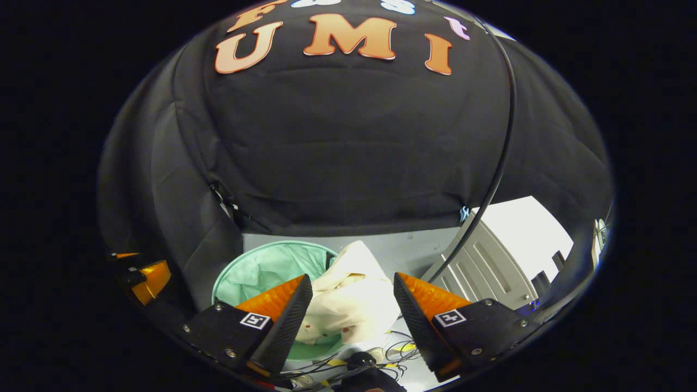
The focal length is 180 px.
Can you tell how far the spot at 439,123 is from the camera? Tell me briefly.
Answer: The depth of the spot at 439,123 is 66.3 cm.
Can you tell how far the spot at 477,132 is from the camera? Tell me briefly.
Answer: The depth of the spot at 477,132 is 68.8 cm.
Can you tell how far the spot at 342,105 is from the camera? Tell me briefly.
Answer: The depth of the spot at 342,105 is 58.6 cm.
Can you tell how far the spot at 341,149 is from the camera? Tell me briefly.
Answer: The depth of the spot at 341,149 is 72.0 cm.
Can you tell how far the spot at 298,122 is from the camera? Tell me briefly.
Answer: The depth of the spot at 298,122 is 61.3 cm.
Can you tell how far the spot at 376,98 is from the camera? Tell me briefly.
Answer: The depth of the spot at 376,98 is 57.5 cm.
